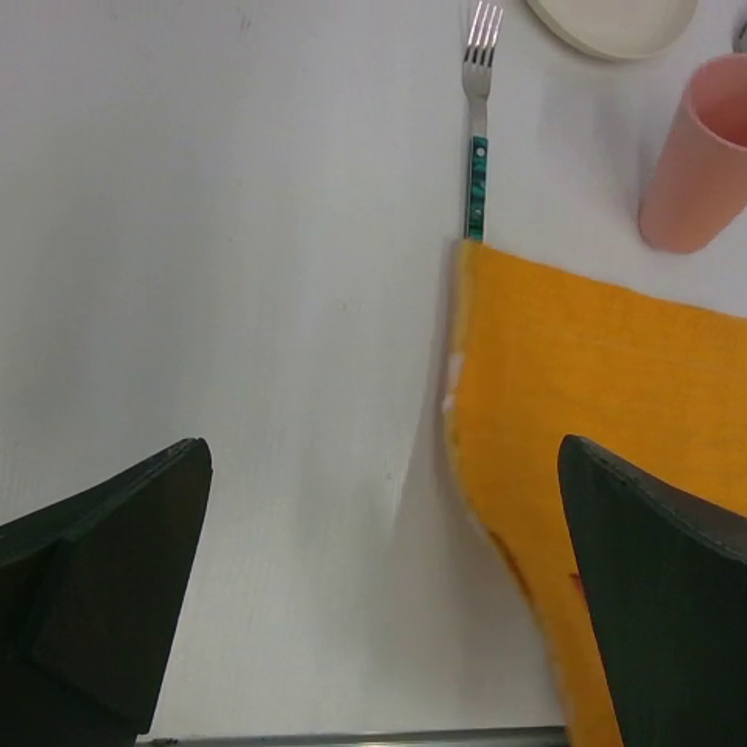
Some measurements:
The axial distance from the jaws to the fork located at (480, 55) is 40.1 centimeters.
Taken left-right from the claw, the fork located at (480, 55) is located 7.2 centimeters right.
